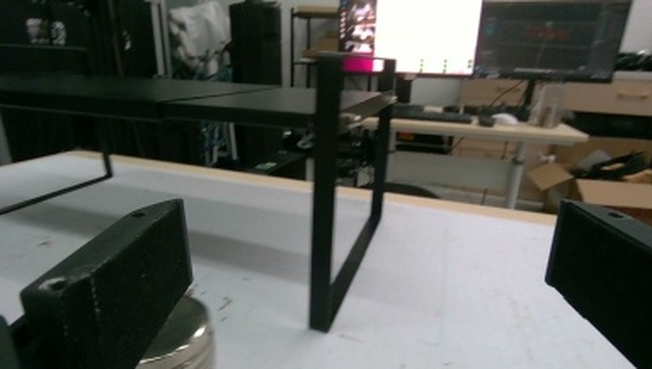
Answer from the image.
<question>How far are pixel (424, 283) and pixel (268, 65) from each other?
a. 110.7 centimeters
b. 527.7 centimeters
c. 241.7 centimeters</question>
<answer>c. 241.7 centimeters</answer>
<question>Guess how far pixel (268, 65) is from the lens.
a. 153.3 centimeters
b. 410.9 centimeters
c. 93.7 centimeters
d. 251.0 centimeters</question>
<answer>d. 251.0 centimeters</answer>
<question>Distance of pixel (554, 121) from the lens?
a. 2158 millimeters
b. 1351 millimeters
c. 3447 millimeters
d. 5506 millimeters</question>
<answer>b. 1351 millimeters</answer>
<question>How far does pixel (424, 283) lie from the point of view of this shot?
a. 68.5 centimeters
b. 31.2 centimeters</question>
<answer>b. 31.2 centimeters</answer>
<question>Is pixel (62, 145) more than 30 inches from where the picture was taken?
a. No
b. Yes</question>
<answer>b. Yes</answer>
